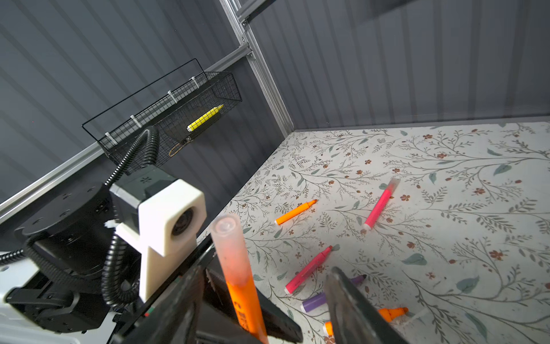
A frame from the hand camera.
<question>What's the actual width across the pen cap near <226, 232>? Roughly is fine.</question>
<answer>14 millimeters</answer>
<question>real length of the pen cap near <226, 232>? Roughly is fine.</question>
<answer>36 millimeters</answer>
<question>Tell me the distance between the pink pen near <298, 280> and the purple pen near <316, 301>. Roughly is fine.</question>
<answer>48 millimeters</answer>
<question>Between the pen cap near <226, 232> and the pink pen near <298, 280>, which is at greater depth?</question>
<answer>The pink pen</answer>
